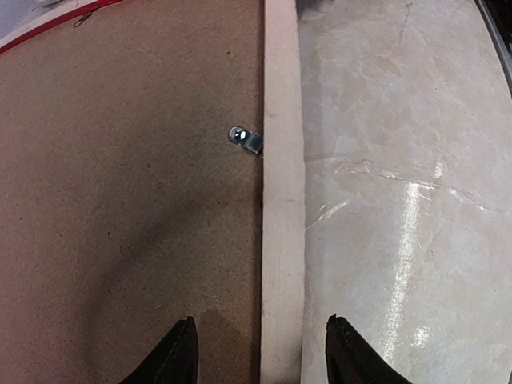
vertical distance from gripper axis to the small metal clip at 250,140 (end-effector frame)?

up by 4.2 cm

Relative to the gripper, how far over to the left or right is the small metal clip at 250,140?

left by 0.5 cm

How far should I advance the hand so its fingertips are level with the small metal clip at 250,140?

9.8 cm

